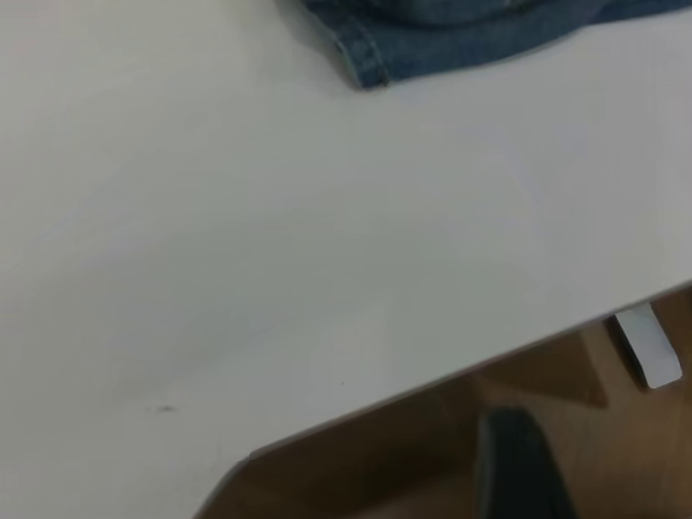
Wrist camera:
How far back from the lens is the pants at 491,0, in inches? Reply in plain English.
The distance from the camera to the pants at 491,0 is 18.9 inches.
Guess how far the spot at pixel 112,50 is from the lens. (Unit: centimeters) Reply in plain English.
The camera is separated from the spot at pixel 112,50 by 46.7 centimeters.
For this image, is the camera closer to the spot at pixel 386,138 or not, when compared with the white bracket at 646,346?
yes
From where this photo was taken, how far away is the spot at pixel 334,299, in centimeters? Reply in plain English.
The spot at pixel 334,299 appears at a camera distance of 41.1 centimeters.
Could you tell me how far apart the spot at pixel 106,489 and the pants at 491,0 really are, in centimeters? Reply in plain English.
As the crow flies, the spot at pixel 106,489 to the pants at 491,0 is 34.0 centimeters.
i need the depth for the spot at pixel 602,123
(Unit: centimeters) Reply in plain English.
Relative to the camera, the spot at pixel 602,123 sits at a depth of 46.5 centimeters.
